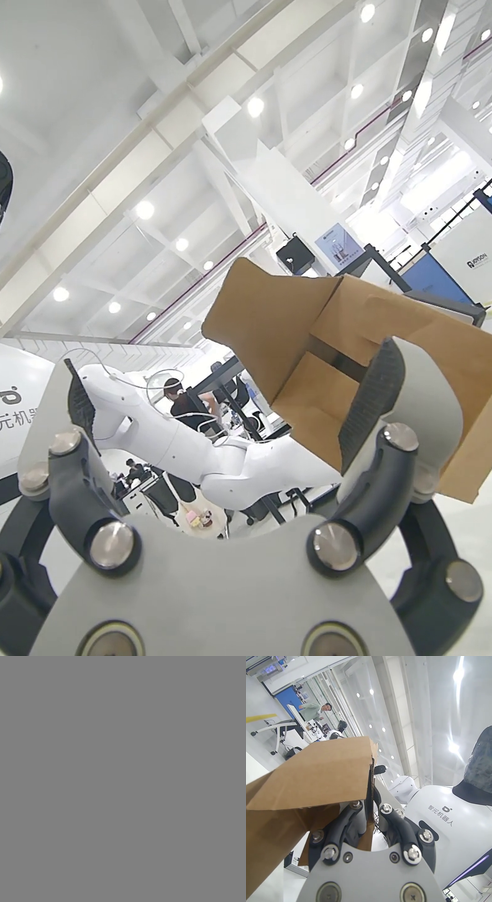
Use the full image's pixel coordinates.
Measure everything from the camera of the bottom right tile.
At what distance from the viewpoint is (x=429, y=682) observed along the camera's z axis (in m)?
3.103

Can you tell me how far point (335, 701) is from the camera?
17.804 ft

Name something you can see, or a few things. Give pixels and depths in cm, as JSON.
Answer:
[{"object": "carton", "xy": [313, 777], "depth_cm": 10.0}]

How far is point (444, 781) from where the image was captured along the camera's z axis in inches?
195.27

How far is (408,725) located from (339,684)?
12.466 feet

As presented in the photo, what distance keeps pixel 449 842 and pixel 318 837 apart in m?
0.359

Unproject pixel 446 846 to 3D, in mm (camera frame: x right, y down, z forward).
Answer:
(212, 188, 289)

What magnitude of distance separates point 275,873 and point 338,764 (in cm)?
37.9

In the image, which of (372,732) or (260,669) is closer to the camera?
(260,669)

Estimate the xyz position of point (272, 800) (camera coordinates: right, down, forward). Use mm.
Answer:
(-75, 17, 85)

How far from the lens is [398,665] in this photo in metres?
3.500

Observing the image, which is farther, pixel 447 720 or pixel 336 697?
pixel 336 697

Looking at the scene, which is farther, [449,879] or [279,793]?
[449,879]

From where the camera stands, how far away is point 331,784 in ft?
0.298

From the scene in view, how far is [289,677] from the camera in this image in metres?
3.686

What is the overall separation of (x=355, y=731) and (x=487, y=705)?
5.366m

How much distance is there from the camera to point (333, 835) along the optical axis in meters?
0.073

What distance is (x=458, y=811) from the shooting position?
1.041 ft
